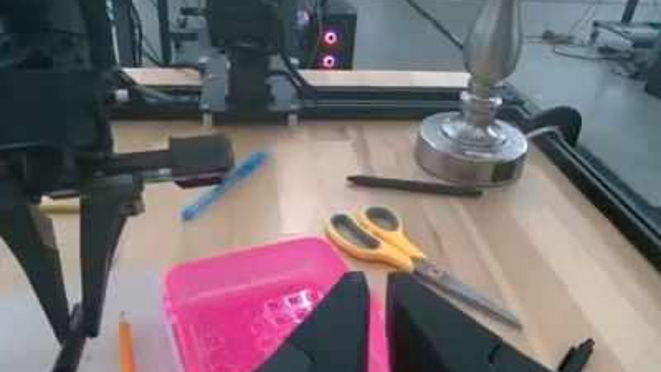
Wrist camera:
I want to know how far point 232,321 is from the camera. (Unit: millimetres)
About 392 mm.
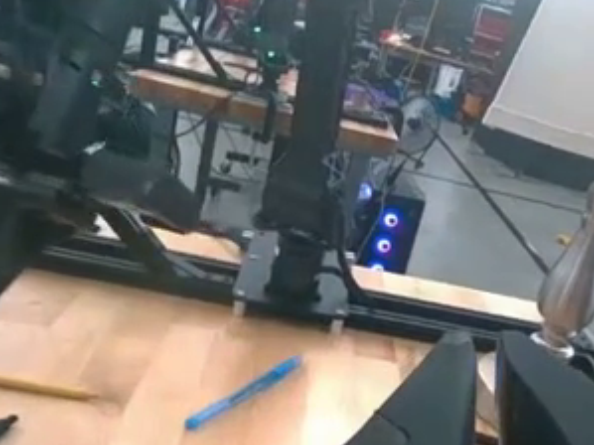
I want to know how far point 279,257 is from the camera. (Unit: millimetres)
About 725 mm.
